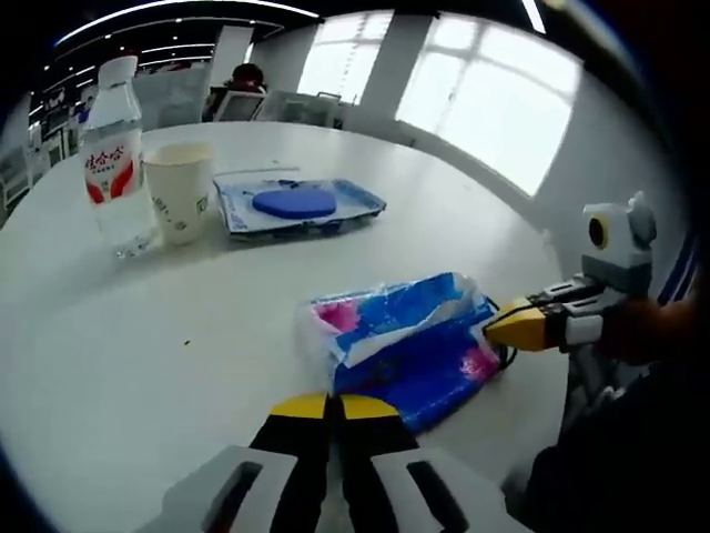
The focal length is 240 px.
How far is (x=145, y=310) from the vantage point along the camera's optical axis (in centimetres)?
13.1

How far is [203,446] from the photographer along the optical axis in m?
0.089

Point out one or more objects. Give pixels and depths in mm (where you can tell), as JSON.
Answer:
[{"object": "cup", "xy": [179, 191], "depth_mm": 145}, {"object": "tissue pack", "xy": [408, 344], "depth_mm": 121}, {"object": "white worktop", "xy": [166, 366], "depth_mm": 112}, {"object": "wipes pack", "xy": [297, 204], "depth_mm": 252}, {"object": "bottle", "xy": [113, 156]}]

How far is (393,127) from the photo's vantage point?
2353 millimetres

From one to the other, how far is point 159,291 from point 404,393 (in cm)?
19.2

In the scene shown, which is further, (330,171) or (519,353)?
(330,171)

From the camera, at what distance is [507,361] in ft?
0.580

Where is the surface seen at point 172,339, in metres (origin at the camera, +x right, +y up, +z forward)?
(-0.118, -0.039, 0.126)

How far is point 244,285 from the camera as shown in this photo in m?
0.175

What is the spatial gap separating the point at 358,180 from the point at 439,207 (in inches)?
6.61

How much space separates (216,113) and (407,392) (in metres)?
2.022

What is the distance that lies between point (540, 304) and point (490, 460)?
0.127 metres

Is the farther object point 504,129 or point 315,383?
point 504,129

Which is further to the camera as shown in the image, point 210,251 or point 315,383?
point 210,251

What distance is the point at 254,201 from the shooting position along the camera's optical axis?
242mm

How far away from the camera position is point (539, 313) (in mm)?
123

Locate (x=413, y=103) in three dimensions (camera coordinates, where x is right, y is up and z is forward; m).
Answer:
(0.828, 2.162, 2.164)

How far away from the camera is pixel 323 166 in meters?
0.408
